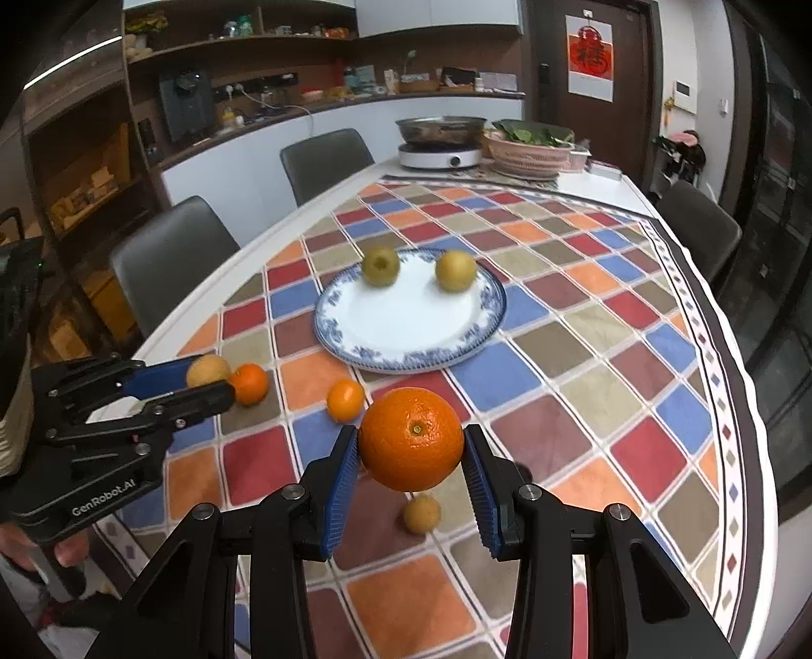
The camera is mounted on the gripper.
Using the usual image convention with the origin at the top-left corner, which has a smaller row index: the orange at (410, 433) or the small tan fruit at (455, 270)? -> The small tan fruit.
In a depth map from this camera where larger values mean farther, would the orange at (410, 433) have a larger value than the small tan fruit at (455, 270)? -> No.
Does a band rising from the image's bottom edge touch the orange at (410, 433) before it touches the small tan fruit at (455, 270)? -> Yes.
